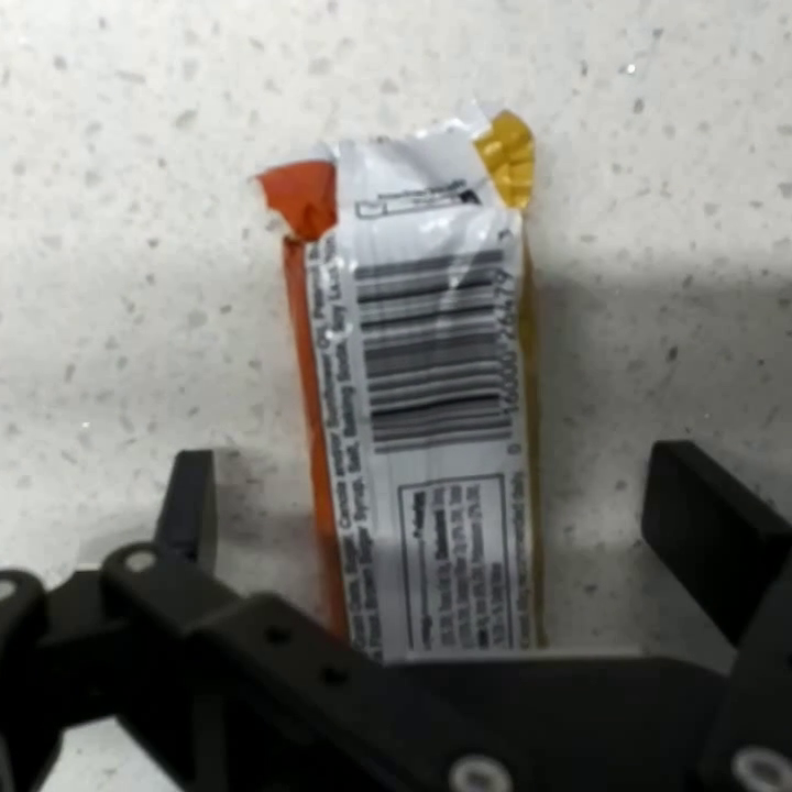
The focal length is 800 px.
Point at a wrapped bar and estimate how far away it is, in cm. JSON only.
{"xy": [432, 419], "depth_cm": 13.3}
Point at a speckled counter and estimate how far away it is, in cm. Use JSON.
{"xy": [42, 307], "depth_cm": 15.8}
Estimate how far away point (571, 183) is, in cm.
14.7
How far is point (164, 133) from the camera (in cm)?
14.8
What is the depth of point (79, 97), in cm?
14.7
